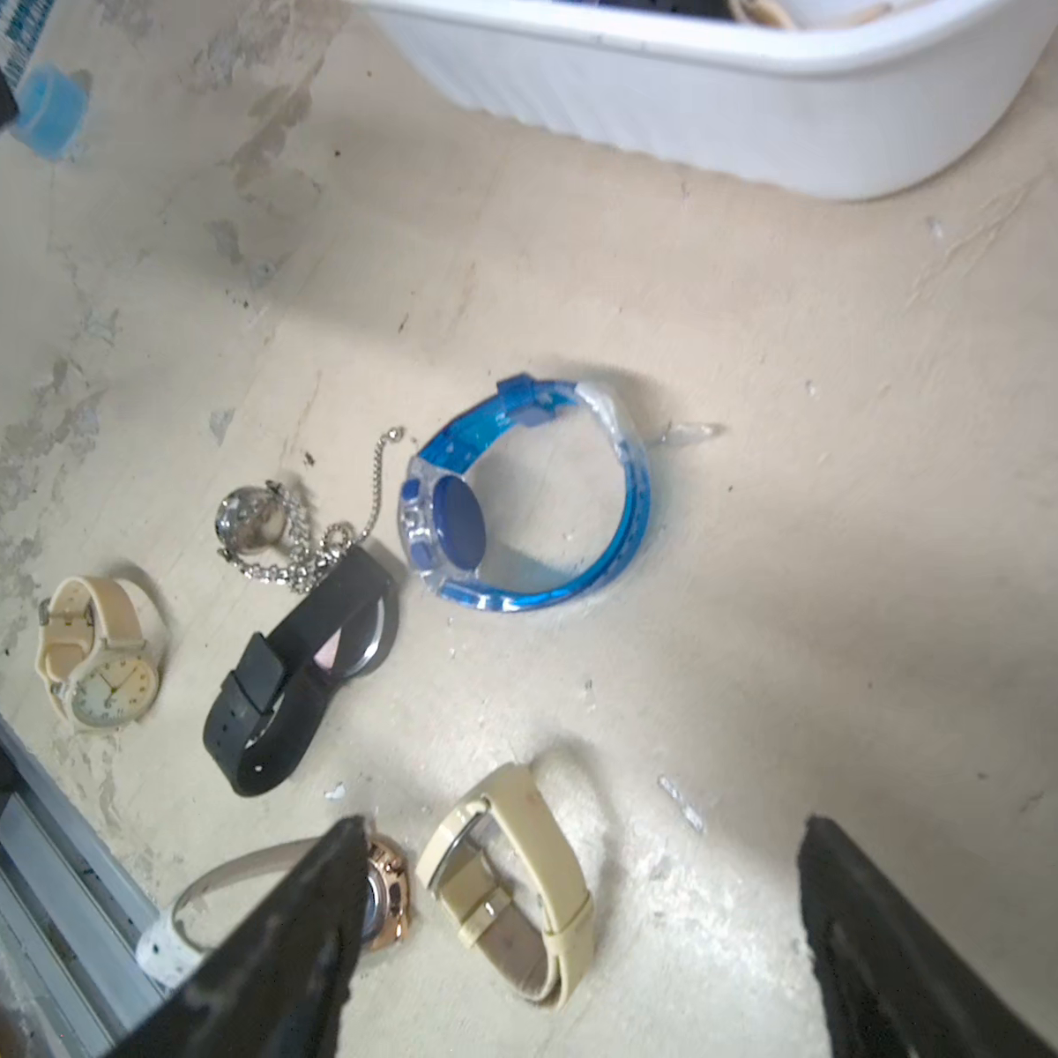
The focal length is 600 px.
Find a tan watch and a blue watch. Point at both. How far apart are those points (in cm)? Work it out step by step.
Tan watch: pixel (551, 953), depth ~ 15.6 cm
Blue watch: pixel (445, 538), depth ~ 18.4 cm
Gap in the image plane ~ 10.7 cm
Depth gap = 18.4 - 15.6 = 2.8 cm
Straight-line distance = sqrt(gap in the image plane**2 + depth gap**2) = sqrt(10.7**2 + 2.8**2) = 11.1 cm
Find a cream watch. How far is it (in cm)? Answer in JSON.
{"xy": [98, 674], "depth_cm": 24.5}
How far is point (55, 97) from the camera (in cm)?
38.2
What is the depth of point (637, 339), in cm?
20.2
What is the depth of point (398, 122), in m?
0.269
